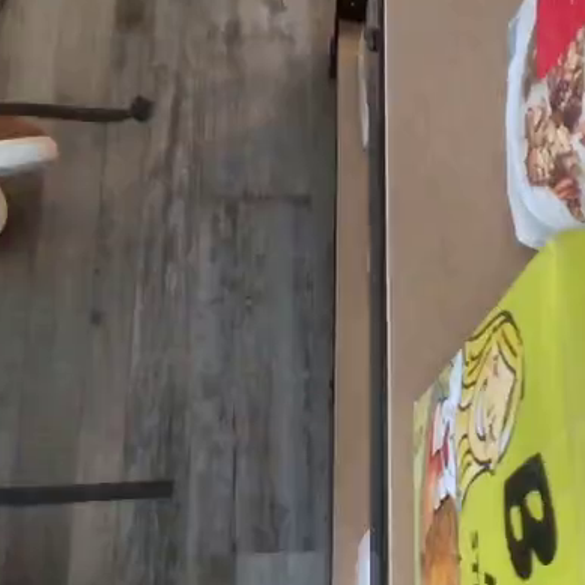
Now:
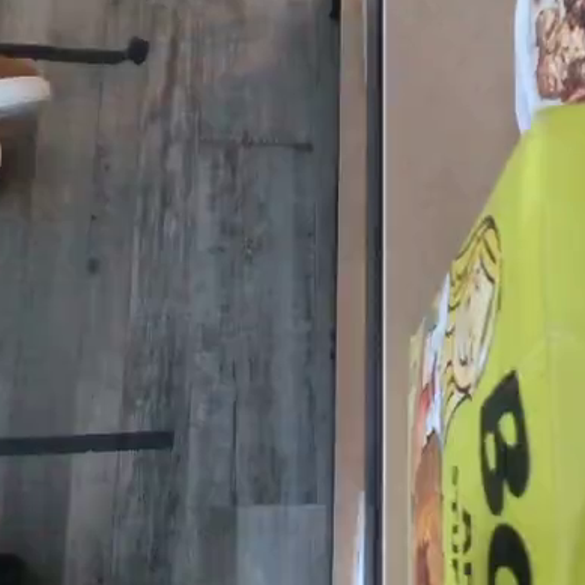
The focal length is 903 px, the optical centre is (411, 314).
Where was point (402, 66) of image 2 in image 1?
[404, 153]
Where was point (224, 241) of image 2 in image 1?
[225, 293]
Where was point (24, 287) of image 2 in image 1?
[29, 340]
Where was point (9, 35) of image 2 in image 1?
[15, 95]
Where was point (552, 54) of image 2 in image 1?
[540, 147]
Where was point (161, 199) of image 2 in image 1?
[163, 252]
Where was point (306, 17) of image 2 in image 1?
[303, 76]
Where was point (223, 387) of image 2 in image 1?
[223, 435]
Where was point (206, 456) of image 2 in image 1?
[206, 505]
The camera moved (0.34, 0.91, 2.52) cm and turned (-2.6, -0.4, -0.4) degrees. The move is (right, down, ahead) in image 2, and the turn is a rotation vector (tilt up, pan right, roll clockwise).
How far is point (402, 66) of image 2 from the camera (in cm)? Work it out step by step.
In image 1: (404, 153)
Lens distortion: small
With the camera's turn undone = (404, 153) rotated by (2.6, 0.4, 0.4) degrees = (412, 110)
Disparity in y = 110 - 66 = 44 px
Pixels from centre = 110 - 314 = -204 px
Depth = (focal length · move down - pixels from centre · move ahead) / disparity = (903 · 0.91 - (-204) · 2.52) / 44 = (821.73 - (-514.08)) / 44 = 1335.81 / 44 = 30.4 cm
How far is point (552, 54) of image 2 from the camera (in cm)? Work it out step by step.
In image 1: (540, 147)
Lens distortion: small
With the camera's turn undone = (540, 147) rotated by (2.6, 0.4, 0.4) degrees = (549, 105)
Disparity in y = 105 - 54 = 51 px
Pixels from centre = 105 - 314 = -209 px
Depth = (focal length · move down - pixels from centre · move ahead) / disparity = (903 · 0.91 - (-209) · 2.52) / 51 = (821.73 - (-526.68)) / 51 = 1348.41 / 51 = 26.4 cm
